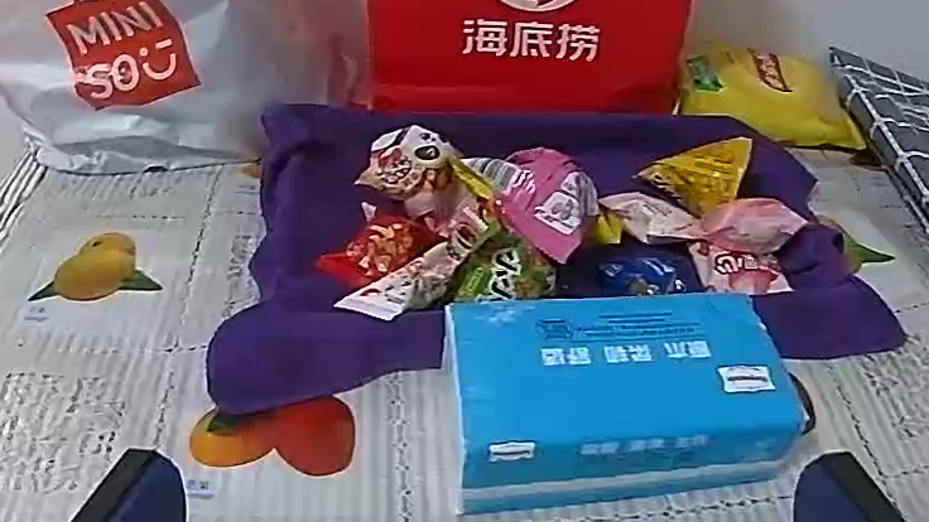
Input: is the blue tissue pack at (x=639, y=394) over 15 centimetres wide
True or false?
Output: false
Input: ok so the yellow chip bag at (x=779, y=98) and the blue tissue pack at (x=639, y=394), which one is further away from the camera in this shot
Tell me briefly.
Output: The farther one is the yellow chip bag.
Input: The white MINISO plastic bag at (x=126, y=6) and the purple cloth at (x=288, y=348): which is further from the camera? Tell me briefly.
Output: The white MINISO plastic bag is further away.
